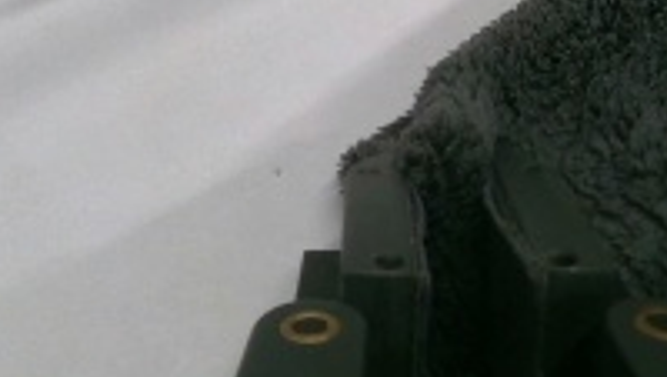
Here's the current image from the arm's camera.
Q: If you stretched a string from the spot at pixel (605, 298) straight to the spot at pixel (578, 158), how long would it be?
A: Best guess: 0.032 m.
Q: What depth would a depth sensor at the camera report for the spot at pixel (605, 298)?
A: 0.071 m, roughly.
Q: I'm wondering how far the spot at pixel (178, 88) is from the spot at pixel (138, 175).
A: That's roughly 0.017 m.
Q: Which is more close to camera, the spot at pixel (178, 88) or the spot at pixel (578, 158)?
A: Looks like the spot at pixel (578, 158).
Q: What distance is there between the spot at pixel (121, 225) and the spot at pixel (155, 101)?
A: It's about 0.022 m.
Q: What's the depth to the spot at pixel (68, 251)?
A: It's about 0.110 m away.
